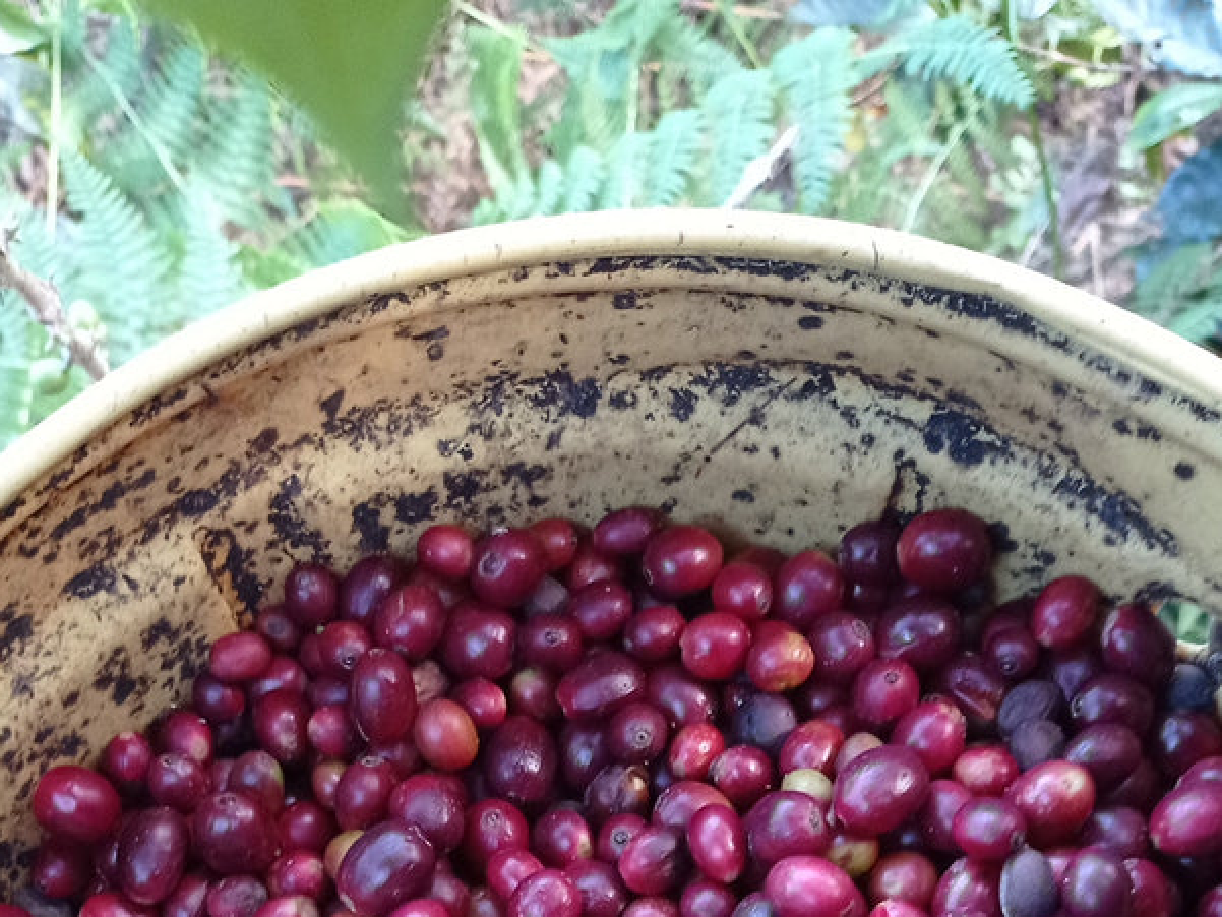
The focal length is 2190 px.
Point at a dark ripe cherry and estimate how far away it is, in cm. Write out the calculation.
Pixel: (385, 869)
Endpoints: (346, 903), (421, 834)
Span in the image = √((421 − 346)² + (903 − 834)²) = 102 px
Physical span ≈ 1.6 cm
Depth = focal length × physical span ÷ span in the image = 2190 × 1.6 ÷ 102 = 34.4 cm
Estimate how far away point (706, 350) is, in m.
0.35
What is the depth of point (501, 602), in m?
0.37
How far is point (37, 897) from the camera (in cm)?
36.0
